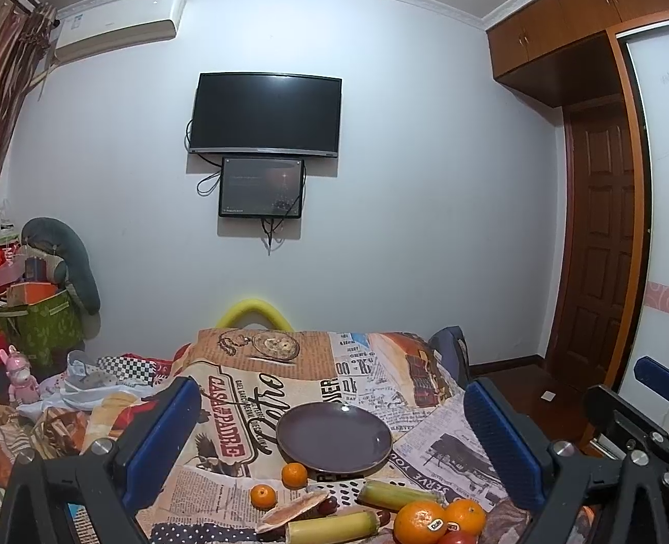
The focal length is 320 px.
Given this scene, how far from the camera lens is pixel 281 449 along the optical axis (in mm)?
442

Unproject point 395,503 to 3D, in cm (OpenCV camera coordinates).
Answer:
(8.1, 30.1, 32.8)

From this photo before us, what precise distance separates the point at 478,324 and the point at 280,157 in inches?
60.58

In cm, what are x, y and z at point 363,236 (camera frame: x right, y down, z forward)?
(14.8, -18.5, 162.6)

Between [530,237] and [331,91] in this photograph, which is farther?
[530,237]

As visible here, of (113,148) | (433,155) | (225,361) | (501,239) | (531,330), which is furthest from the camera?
(531,330)

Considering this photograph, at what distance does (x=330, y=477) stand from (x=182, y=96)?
1.702 meters

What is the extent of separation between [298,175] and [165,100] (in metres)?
0.844

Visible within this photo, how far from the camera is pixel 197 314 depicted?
1.501m

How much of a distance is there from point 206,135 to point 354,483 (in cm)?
147.6

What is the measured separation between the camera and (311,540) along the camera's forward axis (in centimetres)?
25.9

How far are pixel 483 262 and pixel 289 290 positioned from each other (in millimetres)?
1183

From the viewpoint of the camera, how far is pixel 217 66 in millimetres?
1323

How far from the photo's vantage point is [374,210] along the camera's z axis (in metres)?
1.616

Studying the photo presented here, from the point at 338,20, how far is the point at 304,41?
267 millimetres

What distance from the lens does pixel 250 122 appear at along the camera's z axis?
135.0cm

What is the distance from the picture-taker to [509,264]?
1.862m

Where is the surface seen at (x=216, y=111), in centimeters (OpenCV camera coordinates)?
(-56.3, -77.7, 130.5)

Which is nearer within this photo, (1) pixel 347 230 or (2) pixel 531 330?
(1) pixel 347 230

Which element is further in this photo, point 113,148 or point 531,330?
point 531,330

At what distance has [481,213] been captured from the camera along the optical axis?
5.768ft

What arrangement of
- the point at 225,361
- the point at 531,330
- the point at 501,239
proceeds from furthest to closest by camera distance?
the point at 531,330, the point at 501,239, the point at 225,361

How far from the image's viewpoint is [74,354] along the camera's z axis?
1.903ft
